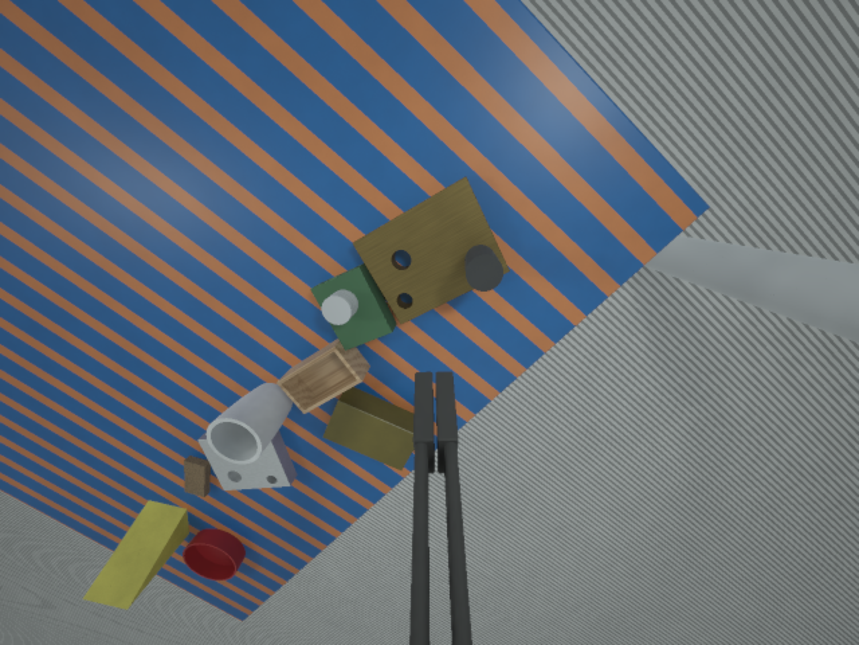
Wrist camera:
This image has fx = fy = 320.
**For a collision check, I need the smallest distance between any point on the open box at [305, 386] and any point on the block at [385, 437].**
5 millimeters.

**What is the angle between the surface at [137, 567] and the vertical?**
28°.

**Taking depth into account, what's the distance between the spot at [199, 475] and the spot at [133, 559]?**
145 millimeters.

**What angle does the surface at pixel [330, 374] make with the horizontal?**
0°.

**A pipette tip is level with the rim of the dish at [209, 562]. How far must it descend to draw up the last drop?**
20 millimeters.

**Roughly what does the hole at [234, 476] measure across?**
19 millimeters.

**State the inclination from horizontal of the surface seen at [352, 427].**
0°.

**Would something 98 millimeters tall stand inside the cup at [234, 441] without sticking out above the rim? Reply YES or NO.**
NO.

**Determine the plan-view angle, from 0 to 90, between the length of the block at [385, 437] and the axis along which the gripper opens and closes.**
27°.

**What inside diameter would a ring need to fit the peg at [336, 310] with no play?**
27 millimeters.

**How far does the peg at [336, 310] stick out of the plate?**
22 millimeters.

